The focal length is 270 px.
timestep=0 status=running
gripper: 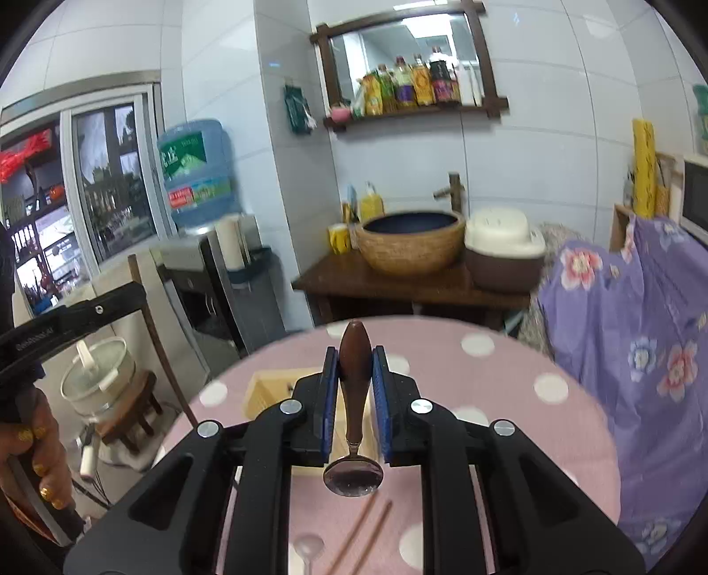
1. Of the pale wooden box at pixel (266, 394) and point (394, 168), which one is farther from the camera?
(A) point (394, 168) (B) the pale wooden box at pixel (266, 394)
(A) point (394, 168)
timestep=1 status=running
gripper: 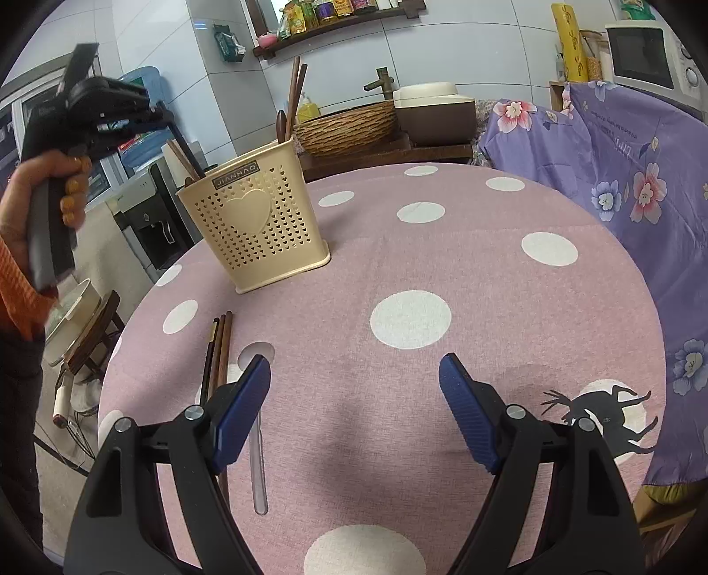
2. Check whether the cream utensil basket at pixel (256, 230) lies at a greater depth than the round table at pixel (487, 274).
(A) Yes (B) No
(A) Yes
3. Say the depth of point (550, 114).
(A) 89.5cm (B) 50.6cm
(B) 50.6cm
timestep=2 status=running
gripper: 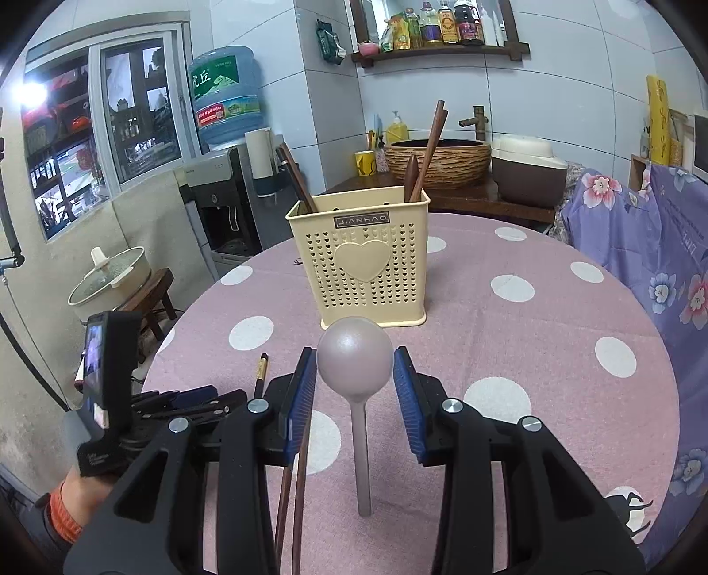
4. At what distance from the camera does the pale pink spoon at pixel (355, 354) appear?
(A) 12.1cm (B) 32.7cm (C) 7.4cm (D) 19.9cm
(A) 12.1cm
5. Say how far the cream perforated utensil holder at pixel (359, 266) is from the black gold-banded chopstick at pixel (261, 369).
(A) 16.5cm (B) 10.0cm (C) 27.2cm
(A) 16.5cm
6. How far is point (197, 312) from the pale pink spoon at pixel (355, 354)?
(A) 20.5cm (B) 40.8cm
(B) 40.8cm
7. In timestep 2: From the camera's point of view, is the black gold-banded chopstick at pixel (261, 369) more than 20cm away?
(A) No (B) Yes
(B) Yes
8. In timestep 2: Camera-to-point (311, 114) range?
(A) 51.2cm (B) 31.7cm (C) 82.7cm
(C) 82.7cm
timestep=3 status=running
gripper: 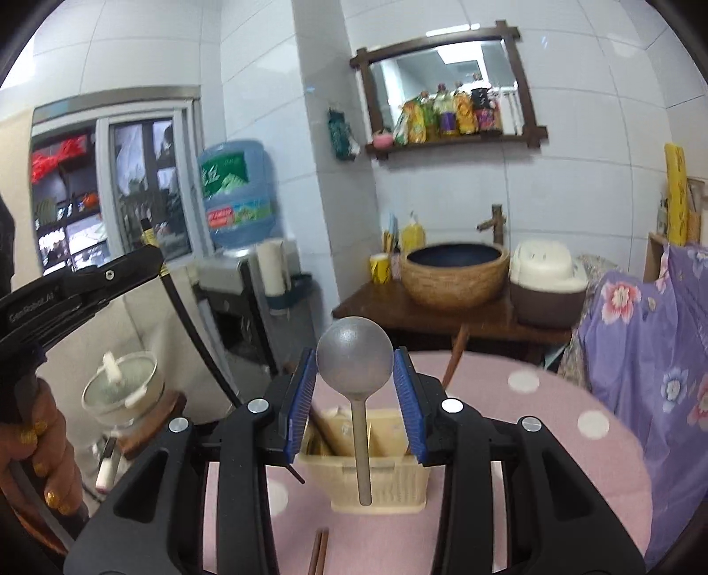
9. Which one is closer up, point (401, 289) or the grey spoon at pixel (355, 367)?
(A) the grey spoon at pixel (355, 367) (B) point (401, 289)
(A) the grey spoon at pixel (355, 367)
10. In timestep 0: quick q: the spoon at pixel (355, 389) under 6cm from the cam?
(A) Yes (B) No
(B) No
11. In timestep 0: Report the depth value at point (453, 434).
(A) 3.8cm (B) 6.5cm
(B) 6.5cm
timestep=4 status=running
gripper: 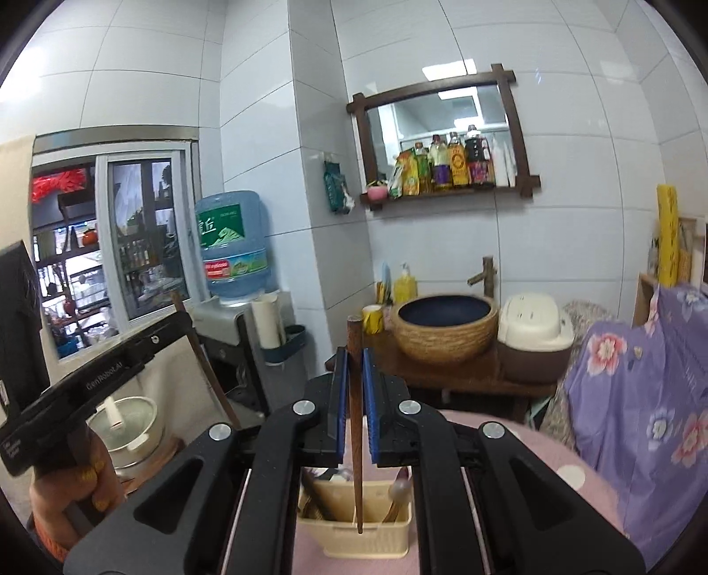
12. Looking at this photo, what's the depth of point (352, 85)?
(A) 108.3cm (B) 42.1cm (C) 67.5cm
(A) 108.3cm
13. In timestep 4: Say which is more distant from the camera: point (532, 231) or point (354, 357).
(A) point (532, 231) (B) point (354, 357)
(A) point (532, 231)
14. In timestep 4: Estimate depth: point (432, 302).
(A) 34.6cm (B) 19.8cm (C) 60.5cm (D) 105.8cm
(D) 105.8cm
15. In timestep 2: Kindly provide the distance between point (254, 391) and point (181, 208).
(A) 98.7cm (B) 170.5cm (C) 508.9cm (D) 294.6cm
(A) 98.7cm
